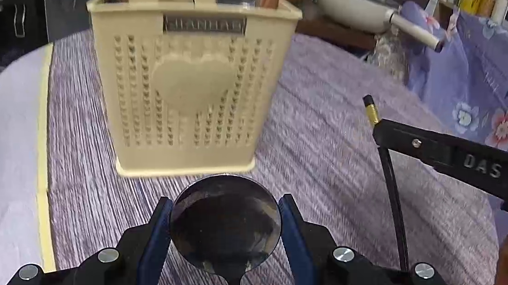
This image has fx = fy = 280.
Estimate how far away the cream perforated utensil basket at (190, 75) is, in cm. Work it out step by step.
Real size ≈ 12.7 cm
Edge pixels: (101, 81), (278, 76)
Size in pixels = √((278 − 101)² + (81 − 76)²) = 177 px
Depth = focal length × real size / size in pixels = 280 × 12.7 / 177 = 20.1 cm
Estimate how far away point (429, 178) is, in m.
0.289
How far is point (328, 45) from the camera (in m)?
0.602
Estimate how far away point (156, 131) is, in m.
0.219
